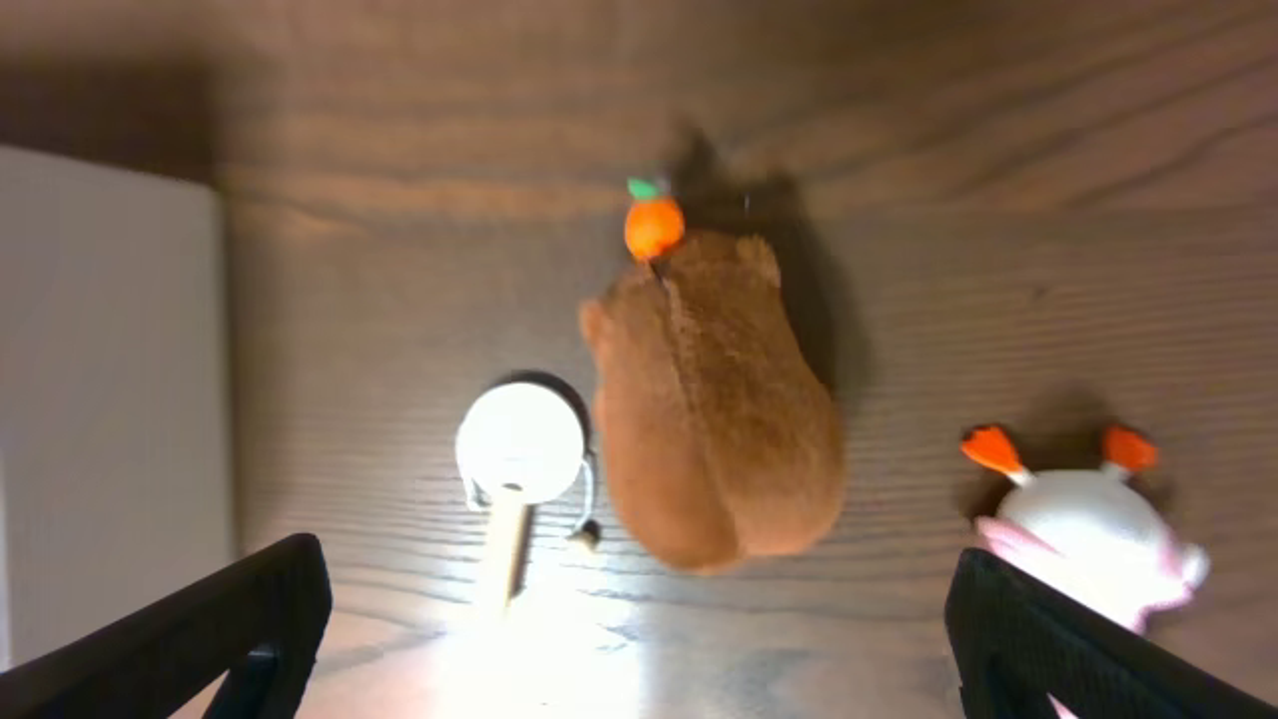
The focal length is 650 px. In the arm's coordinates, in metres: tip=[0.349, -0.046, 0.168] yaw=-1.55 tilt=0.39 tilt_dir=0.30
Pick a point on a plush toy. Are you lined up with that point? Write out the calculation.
Plush toy: at (715, 416)
Spot straight below the gripper: (672, 453)
Gap right in the image ≈ 0.013 m
Gap up in the image ≈ 0.011 m
Image right, in the arm's axes = (cos(yaw), sin(yaw)) = (cos(-1.55), sin(-1.55)) = (0.021, -1.000)
Image up, in the arm's axes = (-sin(yaw), cos(yaw)) = (1.000, 0.021)
Move = gap right × image right + gap up × image up = 0.013 × (0.021, -1.000) + 0.011 × (1.000, 0.021) = (0.011, -0.013) m
Target = tip + move = (0.349, -0.046) + (0.011, -0.013) = (0.360, -0.059) m
Distance to move = √(0.011² + (-0.013)²) = 0.017 m
Lined up (within 0.02 m)? 0.017 < 0.02, so yes
